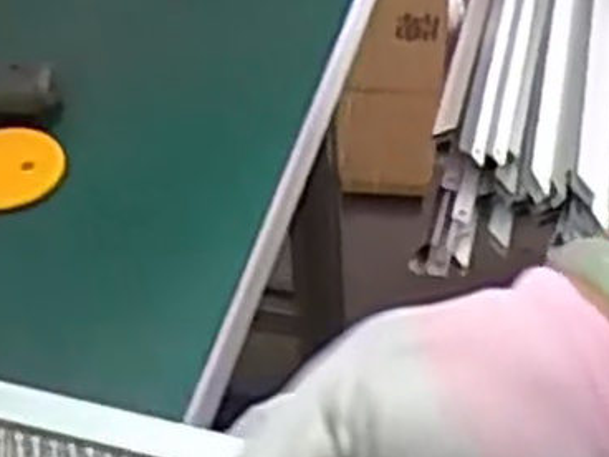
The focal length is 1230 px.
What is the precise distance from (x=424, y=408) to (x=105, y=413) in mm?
96

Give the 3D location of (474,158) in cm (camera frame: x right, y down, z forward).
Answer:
(8.5, -3.5, 60.9)

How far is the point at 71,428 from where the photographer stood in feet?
1.12

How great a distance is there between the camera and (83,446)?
1.105 feet

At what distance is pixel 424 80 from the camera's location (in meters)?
1.55

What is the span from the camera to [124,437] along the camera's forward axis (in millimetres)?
338

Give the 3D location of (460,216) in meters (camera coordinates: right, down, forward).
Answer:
(0.080, -0.006, 0.619)

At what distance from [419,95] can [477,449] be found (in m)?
1.26

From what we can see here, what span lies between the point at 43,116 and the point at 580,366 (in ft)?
0.72

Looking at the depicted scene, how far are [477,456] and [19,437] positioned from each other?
5.06 inches

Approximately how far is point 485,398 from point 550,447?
21mm

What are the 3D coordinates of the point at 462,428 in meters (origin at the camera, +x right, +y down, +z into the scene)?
(0.038, 0.048, 0.295)

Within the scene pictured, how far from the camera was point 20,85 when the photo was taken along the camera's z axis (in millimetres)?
431

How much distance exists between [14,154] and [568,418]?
0.22 m

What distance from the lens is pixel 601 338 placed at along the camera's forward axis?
304 millimetres

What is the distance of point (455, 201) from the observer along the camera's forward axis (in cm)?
62.1

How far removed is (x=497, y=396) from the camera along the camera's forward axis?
0.29m

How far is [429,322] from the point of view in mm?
317
